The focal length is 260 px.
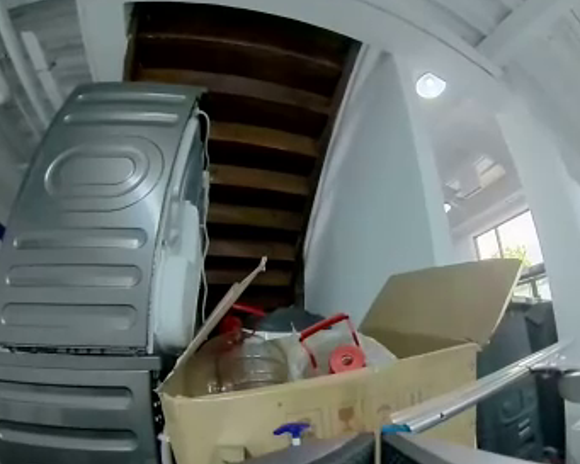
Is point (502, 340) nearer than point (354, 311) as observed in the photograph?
Yes

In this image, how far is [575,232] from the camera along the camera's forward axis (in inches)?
30.48

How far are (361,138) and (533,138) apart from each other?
3.427 ft

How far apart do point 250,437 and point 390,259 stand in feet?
2.94

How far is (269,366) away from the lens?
0.55 m

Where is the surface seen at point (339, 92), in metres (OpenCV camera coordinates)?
(0.258, -0.873, 1.568)

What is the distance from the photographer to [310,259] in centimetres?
236.3

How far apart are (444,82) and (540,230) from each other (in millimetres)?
1068

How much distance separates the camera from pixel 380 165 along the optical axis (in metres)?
1.23

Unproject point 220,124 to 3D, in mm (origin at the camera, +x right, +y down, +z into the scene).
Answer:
(-447, -670, 1685)

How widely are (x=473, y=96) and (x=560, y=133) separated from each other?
102.0cm

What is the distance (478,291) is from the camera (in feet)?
1.58

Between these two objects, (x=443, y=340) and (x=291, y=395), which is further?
(x=443, y=340)

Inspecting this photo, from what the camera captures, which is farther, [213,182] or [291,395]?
[213,182]

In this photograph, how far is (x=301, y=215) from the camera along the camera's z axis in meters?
2.03

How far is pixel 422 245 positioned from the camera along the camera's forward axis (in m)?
0.81

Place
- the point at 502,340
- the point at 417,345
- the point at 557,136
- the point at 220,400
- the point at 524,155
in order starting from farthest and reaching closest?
the point at 557,136
the point at 524,155
the point at 502,340
the point at 417,345
the point at 220,400

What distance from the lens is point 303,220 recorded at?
197.5 centimetres

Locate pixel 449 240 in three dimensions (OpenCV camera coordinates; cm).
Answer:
(54.2, 0.6, 77.9)

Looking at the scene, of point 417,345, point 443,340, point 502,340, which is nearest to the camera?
point 443,340

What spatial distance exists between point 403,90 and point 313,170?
826 mm

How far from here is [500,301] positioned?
40.0 centimetres

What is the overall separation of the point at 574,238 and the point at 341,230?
4.400 feet
